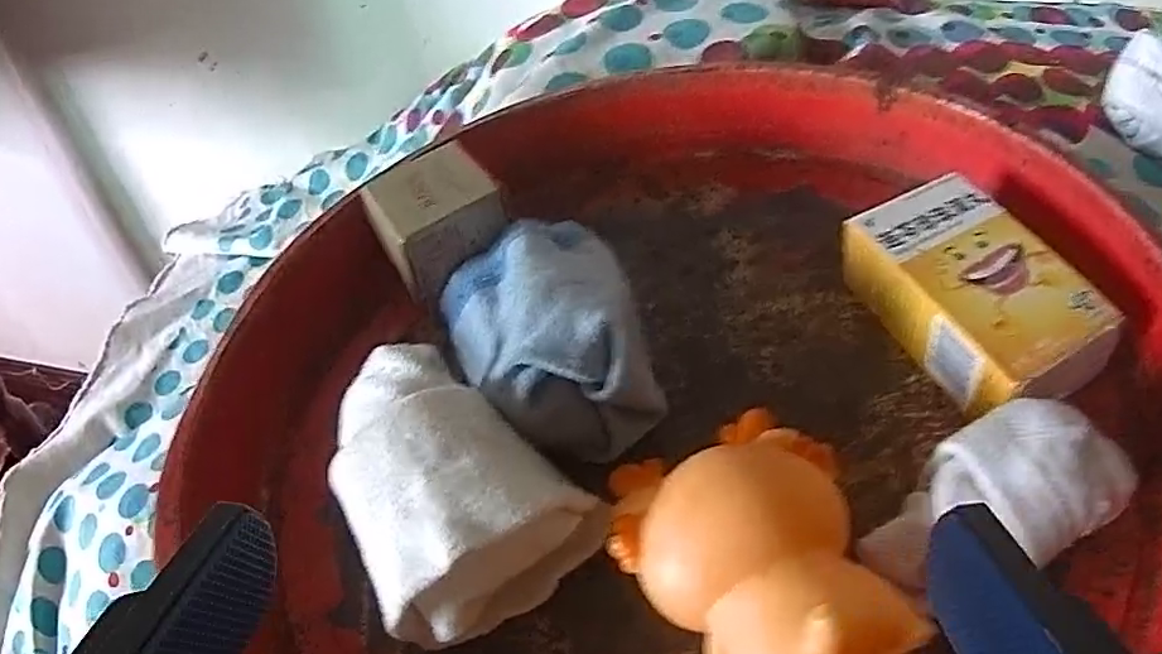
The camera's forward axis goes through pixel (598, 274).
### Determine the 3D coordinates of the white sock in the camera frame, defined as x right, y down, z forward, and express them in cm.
10.4, 4.3, 15.7

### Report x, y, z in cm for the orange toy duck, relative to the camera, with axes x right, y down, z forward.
3.4, 6.1, 16.0

